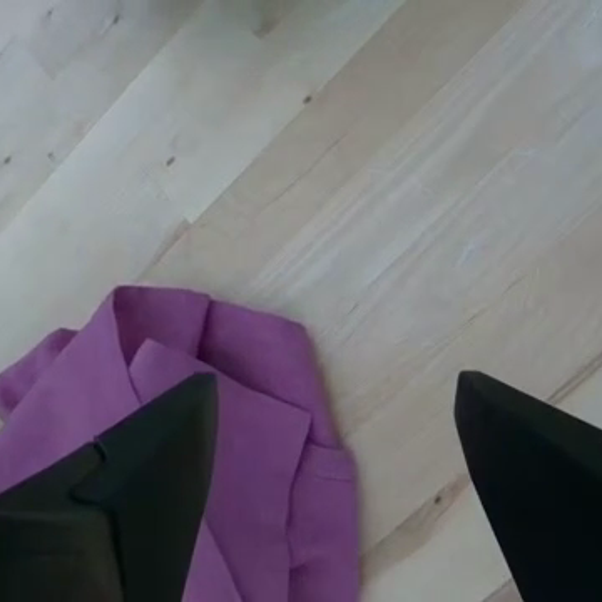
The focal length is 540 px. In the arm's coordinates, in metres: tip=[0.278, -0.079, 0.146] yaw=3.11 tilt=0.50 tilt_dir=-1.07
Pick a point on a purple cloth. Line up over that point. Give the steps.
Purple cloth: at (248, 438)
Spot straight below the gripper: (400, 369)
Gap right in the picture ≈ -0.067 m
Gap up in the picture ≈ -0.032 m
Picture right, in the arm's axes = (cos(yaw), sin(yaw)) = (cos(3.11), sin(3.11)) = (-1.000, 0.032)
Picture up, in the arm's axes = (-sin(yaw), cos(yaw)) = (-0.032, -1.000)
Move = gap right · picture right + gap up · picture up = -0.067 · (-1.000, 0.032) + (-0.032) · (-0.032, -1.000) = (0.068, 0.030) m
Goal = tip + move = (0.278, -0.079) + (0.068, 0.030) = (0.346, -0.049) m
Distance to move = √(0.068² + 0.030²) = 0.074 m
Lined up before the move (within 0.02 m)? 0.074 ≥ 0.02, so no
